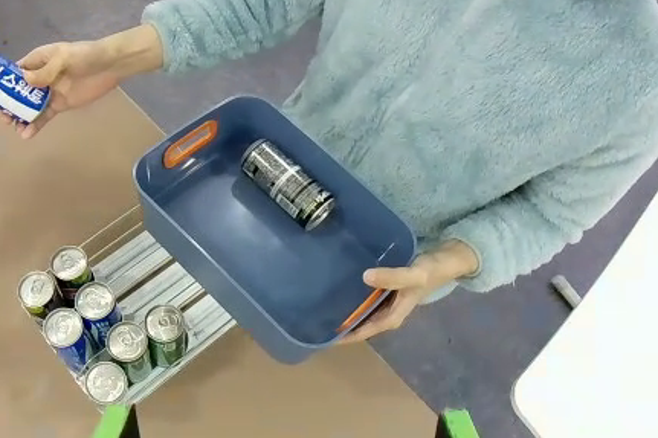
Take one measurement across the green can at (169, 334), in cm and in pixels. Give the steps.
Actual size ≈ 4.8 cm
Edges: (149, 339), (186, 331)
Apparent size = sqrt((186 - 149)^2 + (339 - 331)^2) = 38 px
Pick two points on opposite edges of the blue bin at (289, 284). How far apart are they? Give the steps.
Actual size ≈ 29.0 cm
Edges: (179, 131), (364, 316)
Apparent size = sqrt((364 - 179)^2 + (316 - 131)^2) = 262 px
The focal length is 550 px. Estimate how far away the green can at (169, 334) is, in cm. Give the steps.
Distance = focal length * actual size / apparent size = 550 * 4.8 / 38 = 69.5 cm
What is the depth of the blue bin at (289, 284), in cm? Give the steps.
Distance = focal length * actual size / apparent size = 550 * 29.0 / 262 = 60.9 cm
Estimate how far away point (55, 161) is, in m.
0.907
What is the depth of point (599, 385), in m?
0.886
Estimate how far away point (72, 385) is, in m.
0.755
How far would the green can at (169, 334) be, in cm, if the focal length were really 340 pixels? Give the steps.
Distance = focal length * actual size / apparent size = 340 * 4.8 / 38 = 42.9 cm
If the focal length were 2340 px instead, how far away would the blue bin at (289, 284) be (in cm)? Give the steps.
Distance = focal length * actual size / apparent size = 2340 * 29.0 / 262 = 259.0 cm
